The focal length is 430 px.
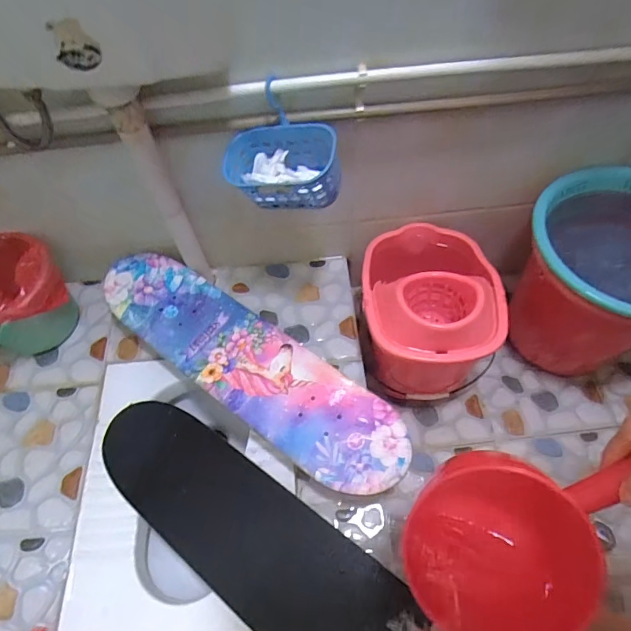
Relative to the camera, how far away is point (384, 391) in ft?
3.453

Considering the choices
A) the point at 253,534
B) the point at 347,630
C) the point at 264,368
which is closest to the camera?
the point at 347,630

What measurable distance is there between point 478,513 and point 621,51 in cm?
75.4

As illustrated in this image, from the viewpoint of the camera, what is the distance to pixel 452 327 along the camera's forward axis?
0.798m

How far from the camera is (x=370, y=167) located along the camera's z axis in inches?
35.15

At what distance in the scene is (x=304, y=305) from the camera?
1070mm

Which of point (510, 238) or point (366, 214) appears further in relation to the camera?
point (510, 238)

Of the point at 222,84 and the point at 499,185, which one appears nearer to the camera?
the point at 222,84

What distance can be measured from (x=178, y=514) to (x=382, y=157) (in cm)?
78.9

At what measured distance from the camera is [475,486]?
58.9 centimetres

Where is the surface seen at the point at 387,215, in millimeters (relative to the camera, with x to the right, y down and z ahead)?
(173, -240, 1038)

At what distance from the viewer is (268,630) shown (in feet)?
2.225

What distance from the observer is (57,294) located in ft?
3.072

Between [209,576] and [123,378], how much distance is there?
18.53 inches

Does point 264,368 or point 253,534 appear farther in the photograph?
point 264,368

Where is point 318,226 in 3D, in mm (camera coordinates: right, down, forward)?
(6, -215, 1041)

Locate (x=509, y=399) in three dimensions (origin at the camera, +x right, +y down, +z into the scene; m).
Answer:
(0.479, 0.208, 1.070)

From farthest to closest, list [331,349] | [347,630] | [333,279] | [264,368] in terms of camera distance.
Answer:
[333,279] > [331,349] > [264,368] > [347,630]

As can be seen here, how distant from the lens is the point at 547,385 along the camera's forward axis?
1.089 metres

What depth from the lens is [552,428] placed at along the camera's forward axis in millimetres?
1037

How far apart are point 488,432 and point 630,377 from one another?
1.352 ft

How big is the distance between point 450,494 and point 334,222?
2.166ft

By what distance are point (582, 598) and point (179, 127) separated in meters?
0.912
